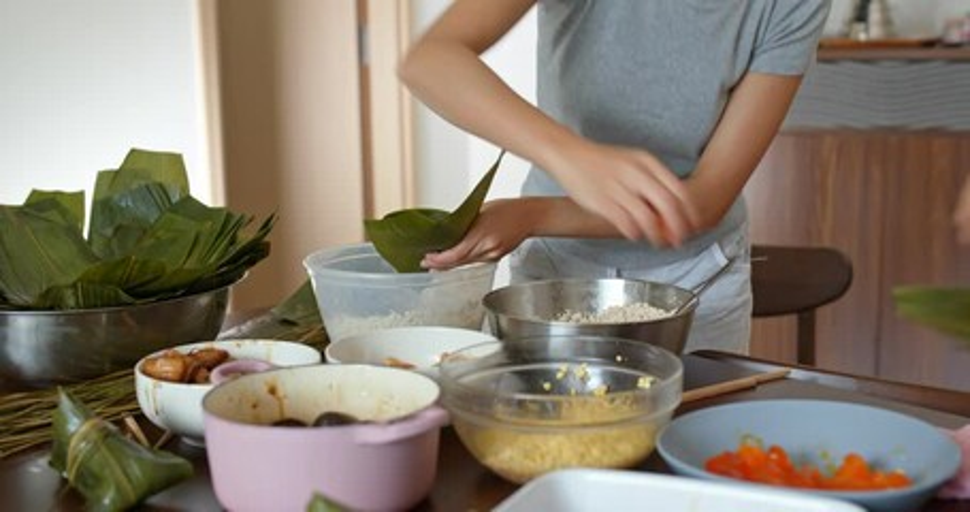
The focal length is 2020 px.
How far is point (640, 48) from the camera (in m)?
2.487
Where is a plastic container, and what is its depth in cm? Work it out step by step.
Pixel: (393, 293)
Edges: (314, 286), (480, 299)
Size in the image = sqrt((480 - 314)^2 + (299 - 286)^2) = 167 px
True size ≈ 18.3 cm
Distance = focal length * true size / size in the image = 2020 * 18.3 / 167 = 221.4 cm
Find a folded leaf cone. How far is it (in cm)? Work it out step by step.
Pixel: (425, 229)
Edges: (378, 252), (504, 154)
Size in the image = sqrt((504 - 378)^2 + (252 - 154)^2) = 160 px
True size ≈ 17.6 cm
Distance = focal length * true size / size in the image = 2020 * 17.6 / 160 = 222.2 cm
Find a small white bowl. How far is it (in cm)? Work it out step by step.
Pixel: (188, 397)
Edges: (141, 410), (305, 344)
Size in the image = sqrt((305 - 141)^2 + (410 - 344)^2) = 177 px
True size ≈ 17.0 cm
Distance = focal length * true size / size in the image = 2020 * 17.0 / 177 = 194.0 cm
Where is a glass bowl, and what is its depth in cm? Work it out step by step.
Pixel: (559, 402)
Edges: (446, 406), (679, 397)
Size in the image = sqrt((679 - 446)^2 + (406 - 397)^2) = 233 px
True size ≈ 21.1 cm
Distance = focal length * true size / size in the image = 2020 * 21.1 / 233 = 182.9 cm
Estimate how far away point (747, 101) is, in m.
2.448
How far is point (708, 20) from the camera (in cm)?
246.8
